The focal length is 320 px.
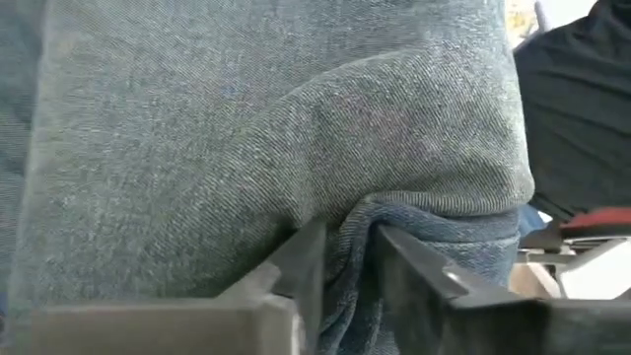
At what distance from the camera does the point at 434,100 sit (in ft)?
0.326

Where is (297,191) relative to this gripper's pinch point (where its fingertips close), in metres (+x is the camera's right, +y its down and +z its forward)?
(-0.017, -0.015, -0.009)

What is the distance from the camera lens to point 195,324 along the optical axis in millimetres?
35

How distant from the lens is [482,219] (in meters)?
0.099

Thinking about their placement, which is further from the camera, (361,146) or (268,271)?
(361,146)

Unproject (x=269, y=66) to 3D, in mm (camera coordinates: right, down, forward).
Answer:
(-19, -44, 124)

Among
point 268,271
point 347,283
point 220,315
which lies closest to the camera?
point 220,315

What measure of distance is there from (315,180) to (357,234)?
22 mm

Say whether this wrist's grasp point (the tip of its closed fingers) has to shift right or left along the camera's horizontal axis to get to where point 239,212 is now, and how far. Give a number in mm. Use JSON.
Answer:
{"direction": "left", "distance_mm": 35}

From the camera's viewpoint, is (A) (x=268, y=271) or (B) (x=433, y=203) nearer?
(A) (x=268, y=271)

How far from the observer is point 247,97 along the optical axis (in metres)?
0.121

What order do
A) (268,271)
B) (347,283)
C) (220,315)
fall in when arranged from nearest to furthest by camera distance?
(220,315) < (268,271) < (347,283)

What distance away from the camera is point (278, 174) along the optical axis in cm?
9.9

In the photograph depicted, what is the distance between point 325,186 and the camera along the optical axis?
0.338ft

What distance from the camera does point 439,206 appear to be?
9.6 centimetres

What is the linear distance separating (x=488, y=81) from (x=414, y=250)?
0.064m

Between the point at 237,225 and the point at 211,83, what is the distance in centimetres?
5.9

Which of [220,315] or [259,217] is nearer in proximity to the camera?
[220,315]

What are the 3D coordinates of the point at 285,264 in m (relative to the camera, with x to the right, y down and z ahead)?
(-0.007, 0.019, 0.073)

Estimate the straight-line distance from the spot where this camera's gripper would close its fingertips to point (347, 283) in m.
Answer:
0.018

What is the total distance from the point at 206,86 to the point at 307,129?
0.049 meters

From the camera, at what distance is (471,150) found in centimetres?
10.0

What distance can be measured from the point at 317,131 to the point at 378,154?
21 mm

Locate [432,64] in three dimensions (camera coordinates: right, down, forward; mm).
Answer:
(36, -37, 101)

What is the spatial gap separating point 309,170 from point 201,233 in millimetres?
40

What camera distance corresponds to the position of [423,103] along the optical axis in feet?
0.326
